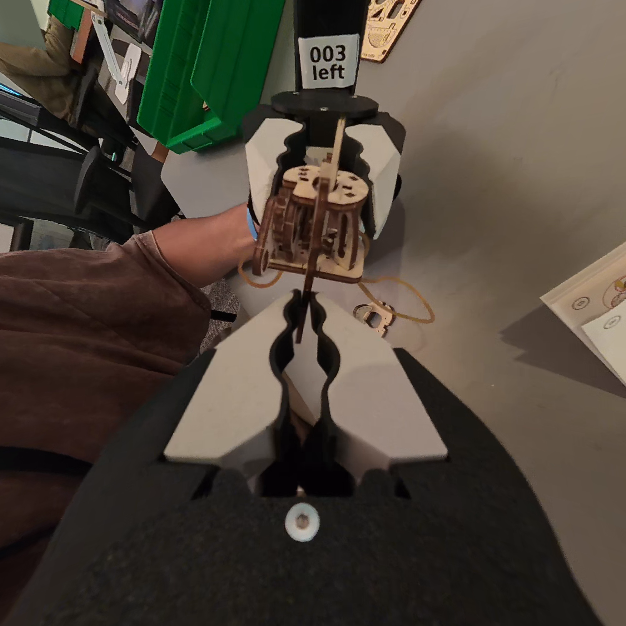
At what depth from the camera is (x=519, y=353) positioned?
0.624 ft

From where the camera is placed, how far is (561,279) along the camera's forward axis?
0.183 metres

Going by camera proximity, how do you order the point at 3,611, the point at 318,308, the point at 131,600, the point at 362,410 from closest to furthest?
the point at 131,600, the point at 362,410, the point at 318,308, the point at 3,611

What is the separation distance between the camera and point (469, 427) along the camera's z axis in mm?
70

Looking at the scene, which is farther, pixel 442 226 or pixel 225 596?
pixel 442 226

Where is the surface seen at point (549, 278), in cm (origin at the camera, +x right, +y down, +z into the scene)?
(15.1, -2.2, 18.7)

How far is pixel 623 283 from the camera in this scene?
4.78 inches

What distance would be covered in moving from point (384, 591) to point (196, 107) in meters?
0.704

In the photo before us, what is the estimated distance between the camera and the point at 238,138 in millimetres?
473

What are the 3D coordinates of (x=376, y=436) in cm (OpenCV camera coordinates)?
(1.5, 2.9, 6.7)

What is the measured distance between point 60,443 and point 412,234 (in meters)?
0.348

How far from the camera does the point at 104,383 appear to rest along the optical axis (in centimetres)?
27.7

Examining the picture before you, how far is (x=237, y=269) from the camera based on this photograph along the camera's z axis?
413 millimetres

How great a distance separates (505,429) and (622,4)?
275mm

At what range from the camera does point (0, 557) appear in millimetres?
181

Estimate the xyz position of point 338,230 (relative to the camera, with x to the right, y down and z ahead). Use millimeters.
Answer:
(11, -34, 121)

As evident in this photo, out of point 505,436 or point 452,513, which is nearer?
point 452,513

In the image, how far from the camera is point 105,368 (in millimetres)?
282

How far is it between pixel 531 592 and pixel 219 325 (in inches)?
55.45

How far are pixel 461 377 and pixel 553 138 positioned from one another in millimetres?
172

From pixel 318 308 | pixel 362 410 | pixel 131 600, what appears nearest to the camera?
pixel 131 600

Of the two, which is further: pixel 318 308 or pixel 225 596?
pixel 318 308

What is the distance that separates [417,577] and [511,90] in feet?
0.989
